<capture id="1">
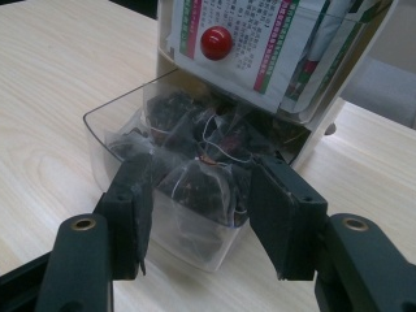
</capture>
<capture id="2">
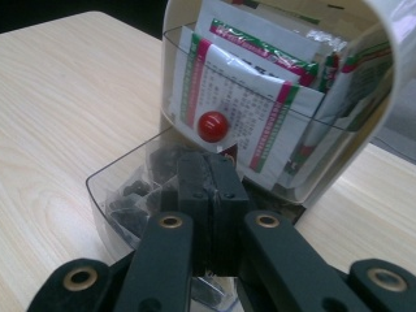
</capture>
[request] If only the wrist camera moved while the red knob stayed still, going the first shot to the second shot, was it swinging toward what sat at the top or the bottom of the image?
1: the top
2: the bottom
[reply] 1
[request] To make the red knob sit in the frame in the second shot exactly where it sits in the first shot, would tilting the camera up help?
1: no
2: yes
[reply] 1
